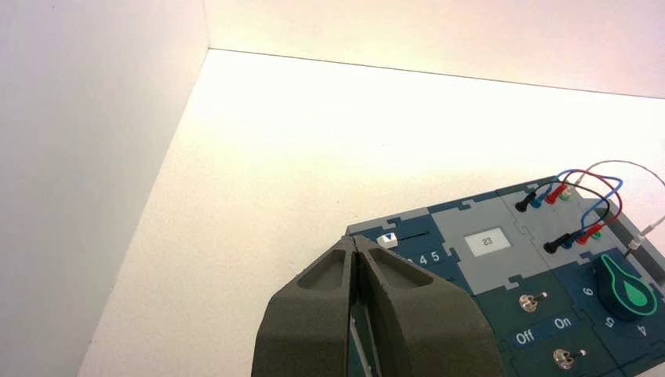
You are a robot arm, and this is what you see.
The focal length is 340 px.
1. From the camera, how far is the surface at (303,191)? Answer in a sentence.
The distance from the camera to the surface at (303,191) is 19.7 inches.
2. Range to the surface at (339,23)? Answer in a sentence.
The distance from the camera to the surface at (339,23) is 24.6 inches.
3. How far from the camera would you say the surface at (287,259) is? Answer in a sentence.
The camera is separated from the surface at (287,259) by 17.2 inches.
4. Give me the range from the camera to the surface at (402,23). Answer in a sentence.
The distance between the lens and the surface at (402,23) is 24.3 inches.
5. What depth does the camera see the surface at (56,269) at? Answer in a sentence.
The distance between the lens and the surface at (56,269) is 12.1 inches.
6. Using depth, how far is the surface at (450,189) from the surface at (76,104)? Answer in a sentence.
The surface at (450,189) and the surface at (76,104) sit about 18.9 inches from each other.
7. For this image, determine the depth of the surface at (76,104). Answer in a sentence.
From the viewpoint of this photo, the surface at (76,104) is 12.4 inches away.
